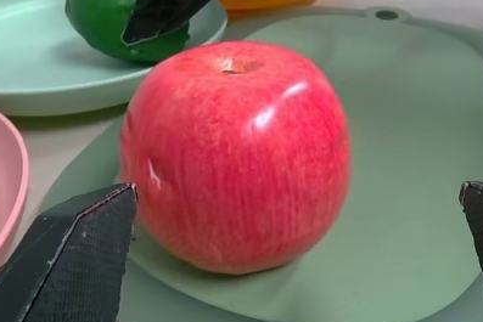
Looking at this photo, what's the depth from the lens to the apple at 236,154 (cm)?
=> 13.2 cm
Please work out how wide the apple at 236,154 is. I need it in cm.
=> 7.2 cm
